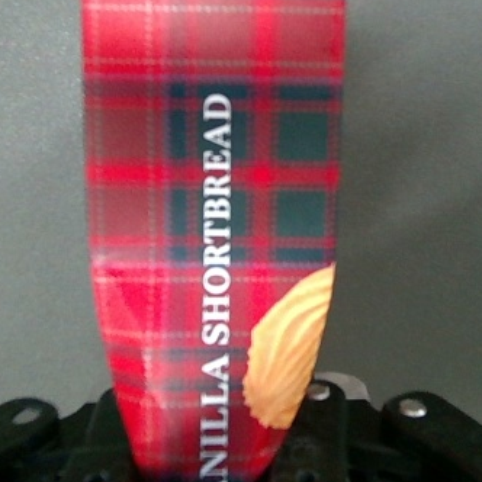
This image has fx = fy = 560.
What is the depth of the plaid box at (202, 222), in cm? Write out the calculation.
Physical size ≈ 4.1 cm
Edge pixels: (89, 222), (334, 222)
Size in pixels = 334 - 89 = 245 px
Distance = focal length × physical size / size in pixels = 560 × 4.1 / 245 = 9.4 cm
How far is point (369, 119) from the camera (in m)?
0.192
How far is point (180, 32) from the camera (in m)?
0.089
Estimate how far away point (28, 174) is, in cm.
19.1
